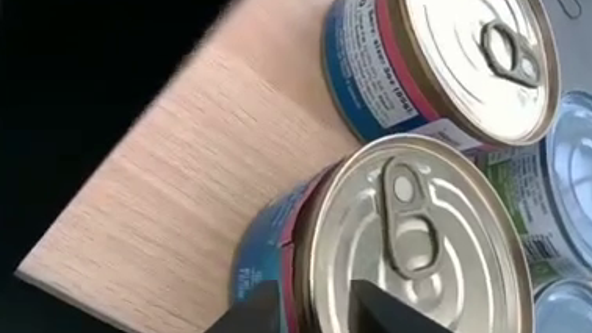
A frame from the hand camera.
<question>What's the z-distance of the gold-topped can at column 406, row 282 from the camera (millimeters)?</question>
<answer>138 mm.</answer>
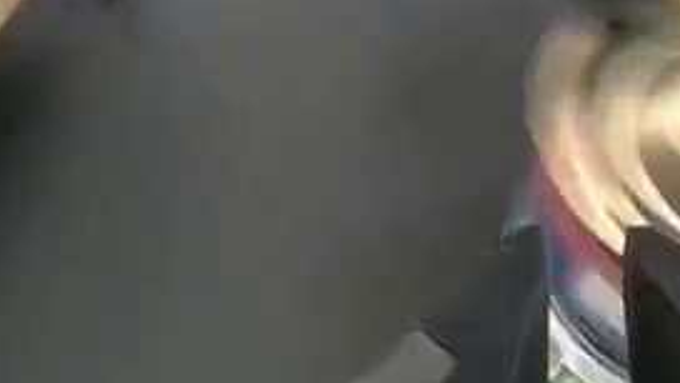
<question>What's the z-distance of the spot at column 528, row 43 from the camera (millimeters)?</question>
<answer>272 mm.</answer>
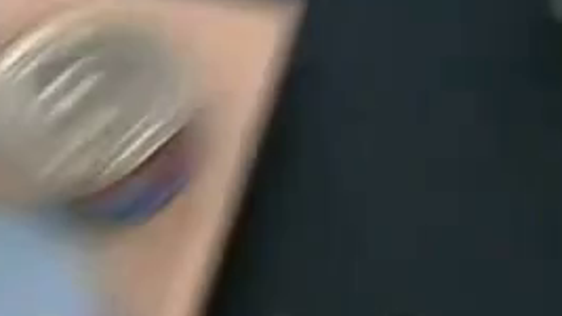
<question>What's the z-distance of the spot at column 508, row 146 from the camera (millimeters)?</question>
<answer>348 mm.</answer>
